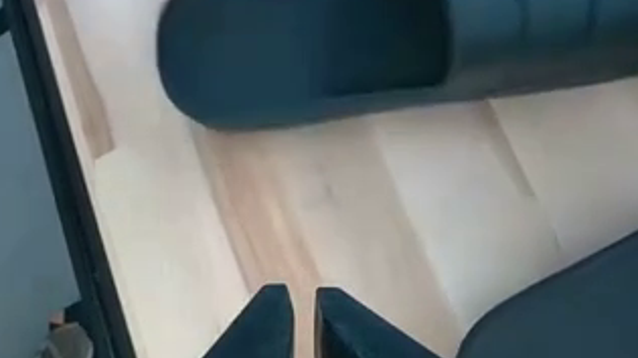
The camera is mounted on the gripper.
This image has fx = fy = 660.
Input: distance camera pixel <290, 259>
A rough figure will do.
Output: 11 in
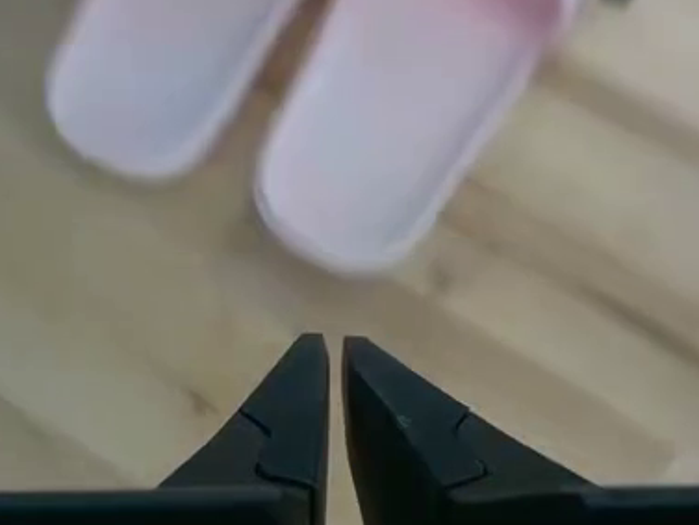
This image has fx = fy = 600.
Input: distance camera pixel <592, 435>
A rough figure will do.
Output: 11 in
